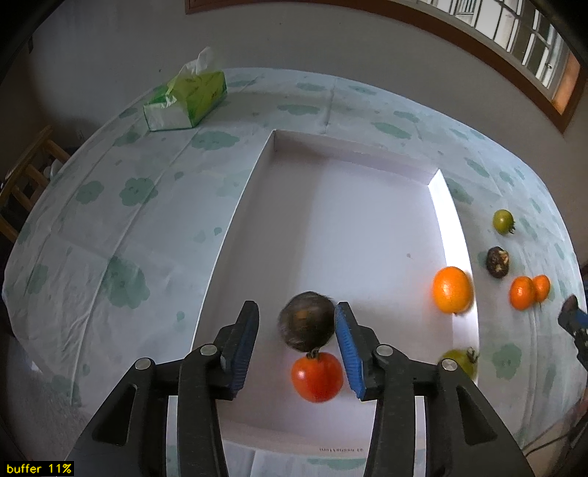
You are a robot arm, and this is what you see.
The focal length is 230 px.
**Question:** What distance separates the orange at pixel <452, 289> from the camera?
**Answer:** 5.8 in

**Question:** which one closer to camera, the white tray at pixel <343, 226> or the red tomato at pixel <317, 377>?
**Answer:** the red tomato

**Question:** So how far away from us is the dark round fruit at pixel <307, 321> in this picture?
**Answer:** 5.2 in

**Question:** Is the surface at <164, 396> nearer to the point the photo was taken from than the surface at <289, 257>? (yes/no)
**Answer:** yes

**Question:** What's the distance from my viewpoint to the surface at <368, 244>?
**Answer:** 7.7 in

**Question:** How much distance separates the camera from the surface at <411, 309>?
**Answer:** 6.6 in

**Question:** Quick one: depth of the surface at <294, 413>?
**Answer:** 4.9 in

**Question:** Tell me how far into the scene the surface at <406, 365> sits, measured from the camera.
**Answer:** 2.6 in

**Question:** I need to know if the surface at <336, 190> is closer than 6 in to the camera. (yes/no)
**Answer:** no

